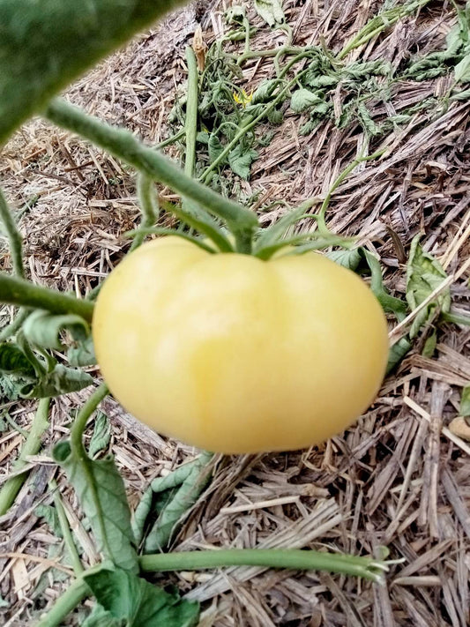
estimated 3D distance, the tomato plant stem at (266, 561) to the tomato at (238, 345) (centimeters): 10.7
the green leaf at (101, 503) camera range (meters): 0.347
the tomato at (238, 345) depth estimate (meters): 0.265
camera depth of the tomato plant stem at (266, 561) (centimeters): 33.4
